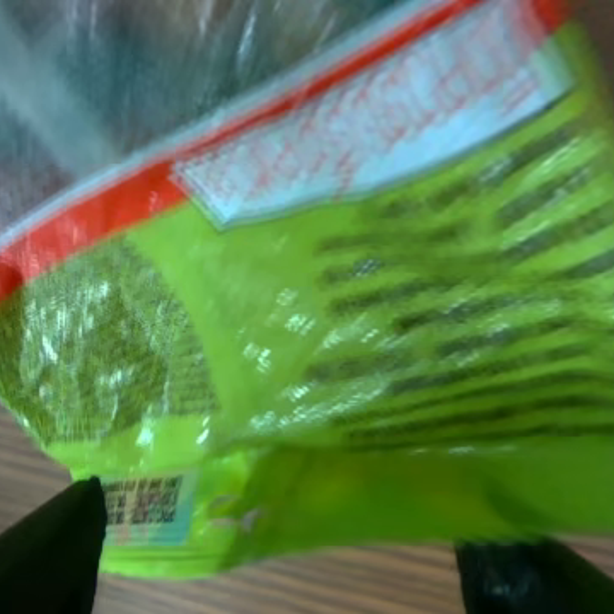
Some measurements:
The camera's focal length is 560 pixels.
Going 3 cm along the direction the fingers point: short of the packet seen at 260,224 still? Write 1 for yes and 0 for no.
0
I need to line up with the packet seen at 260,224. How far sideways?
0.3 cm to the left
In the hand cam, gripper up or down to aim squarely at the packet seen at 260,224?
up
